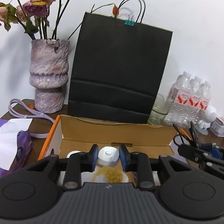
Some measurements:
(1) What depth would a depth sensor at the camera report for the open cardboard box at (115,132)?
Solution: Around 31 centimeters.
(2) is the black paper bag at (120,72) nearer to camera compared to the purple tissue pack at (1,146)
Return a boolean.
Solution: False
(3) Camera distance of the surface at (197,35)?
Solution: Around 36 centimeters.
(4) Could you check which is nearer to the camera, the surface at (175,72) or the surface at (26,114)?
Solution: The surface at (26,114).
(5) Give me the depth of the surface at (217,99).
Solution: Around 49 centimeters.
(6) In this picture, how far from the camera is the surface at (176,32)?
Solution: Around 37 centimeters.
